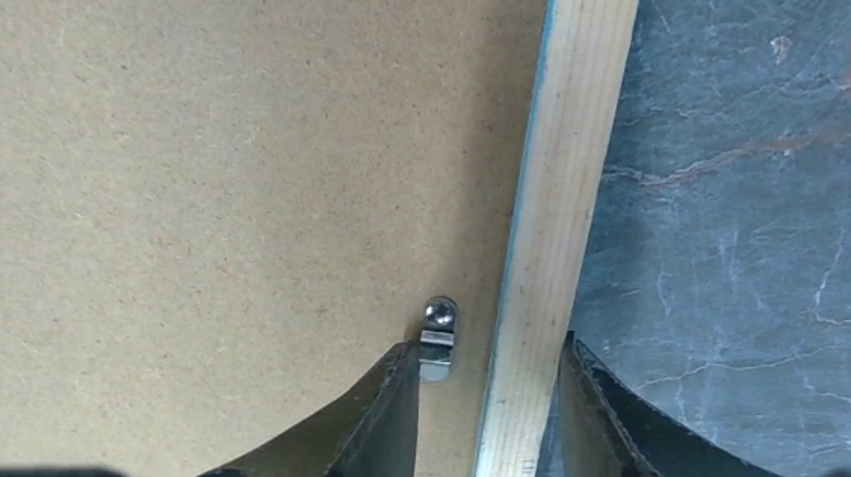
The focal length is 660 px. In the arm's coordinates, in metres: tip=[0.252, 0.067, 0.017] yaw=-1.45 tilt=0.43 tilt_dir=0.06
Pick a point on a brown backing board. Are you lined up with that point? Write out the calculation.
Brown backing board: pixel (194, 110)
Going straight down, the gripper lands at: (488, 353)
Offset right in the picture ~ -0.059 m
Offset up in the picture ~ 0.054 m
Picture right, in the arm's axes = (cos(yaw), sin(yaw)) = (cos(-1.45), sin(-1.45)) = (0.121, -0.993)
Picture up, in the arm's axes = (-sin(yaw), cos(yaw)) = (0.993, 0.121)
Move = offset right * picture right + offset up * picture up = -0.059 * (0.121, -0.993) + 0.054 * (0.993, 0.121) = (0.046, 0.065) m
Target = tip + move = (0.252, 0.067) + (0.046, 0.065) = (0.298, 0.132) m
Distance to move = sqrt(0.046**2 + 0.065**2) = 0.080 m
Lined up (within 0.02 m)? 0.080 >= 0.02, so no
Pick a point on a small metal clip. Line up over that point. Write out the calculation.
Small metal clip: pixel (443, 308)
Going straight down, the gripper lands at: (488, 353)
Offset right in the picture ~ -0.011 m
Offset up in the picture ~ 0.009 m
Picture right, in the arm's axes = (cos(yaw), sin(yaw)) = (cos(-1.45), sin(-1.45)) = (0.121, -0.993)
Picture up, in the arm's axes = (-sin(yaw), cos(yaw)) = (0.993, 0.121)
Move = offset right * picture right + offset up * picture up = -0.011 * (0.121, -0.993) + 0.009 * (0.993, 0.121) = (0.008, 0.012) m
Target = tip + move = (0.252, 0.067) + (0.008, 0.012) = (0.260, 0.079) m
Distance to move = sqrt(0.008**2 + 0.012**2) = 0.014 m
Lined up before moving (within 0.02 m)? 0.014 < 0.02, so yes
